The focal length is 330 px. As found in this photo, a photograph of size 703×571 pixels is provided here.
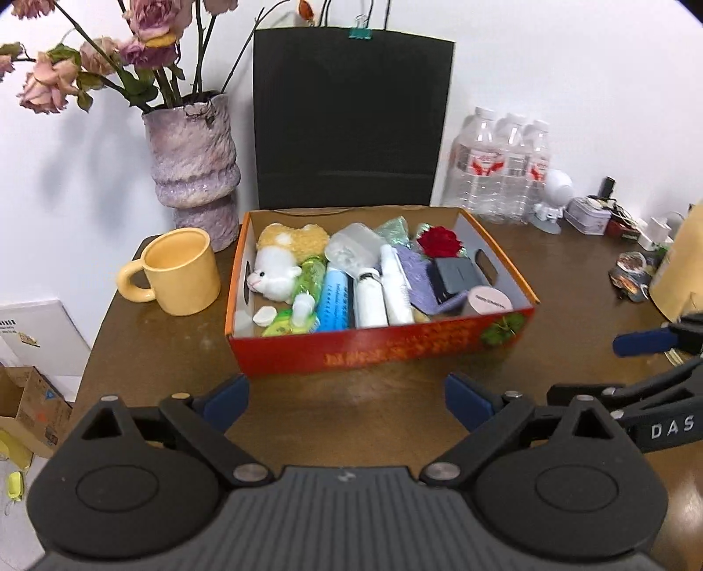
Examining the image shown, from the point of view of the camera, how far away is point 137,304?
0.391 m

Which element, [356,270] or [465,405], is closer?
[465,405]

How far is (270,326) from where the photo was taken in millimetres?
348

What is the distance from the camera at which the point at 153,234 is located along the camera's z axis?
0.544 m

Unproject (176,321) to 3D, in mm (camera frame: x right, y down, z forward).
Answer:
(-215, 31, 374)

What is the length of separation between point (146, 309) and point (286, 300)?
0.200 m

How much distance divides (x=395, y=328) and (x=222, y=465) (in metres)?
0.244

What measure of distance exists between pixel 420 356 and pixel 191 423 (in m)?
0.295

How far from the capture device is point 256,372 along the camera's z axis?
0.315m

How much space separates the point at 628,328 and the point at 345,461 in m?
0.491

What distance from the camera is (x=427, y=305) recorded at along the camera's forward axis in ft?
1.271

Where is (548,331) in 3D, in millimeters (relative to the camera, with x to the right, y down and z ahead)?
(271, 48, 385)

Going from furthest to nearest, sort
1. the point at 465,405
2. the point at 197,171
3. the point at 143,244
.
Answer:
the point at 143,244, the point at 197,171, the point at 465,405

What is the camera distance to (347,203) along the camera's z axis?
1.489 ft

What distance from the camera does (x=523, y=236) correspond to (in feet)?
1.878

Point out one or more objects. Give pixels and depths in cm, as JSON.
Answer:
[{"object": "plush toy", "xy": [281, 263], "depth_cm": 38.6}, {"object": "box", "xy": [382, 346], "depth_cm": 31.3}]

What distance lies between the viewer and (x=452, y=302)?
1.209ft

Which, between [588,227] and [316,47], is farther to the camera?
[588,227]
